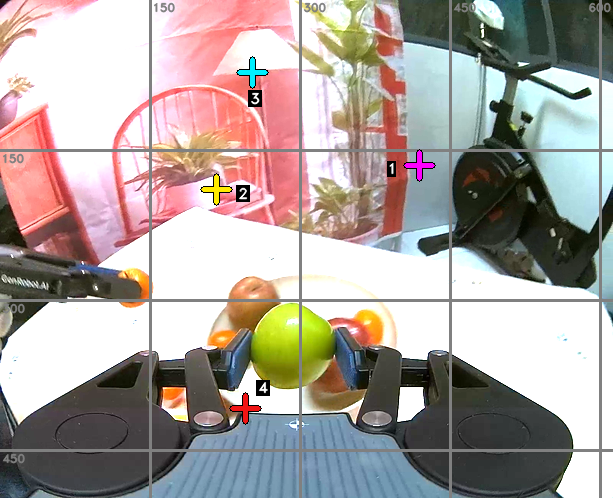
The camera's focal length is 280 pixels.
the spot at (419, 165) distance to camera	124.2 cm
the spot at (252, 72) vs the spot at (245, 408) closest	the spot at (245, 408)
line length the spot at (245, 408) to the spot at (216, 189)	62.1 cm
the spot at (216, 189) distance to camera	71.8 cm
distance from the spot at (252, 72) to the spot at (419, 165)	97.3 cm
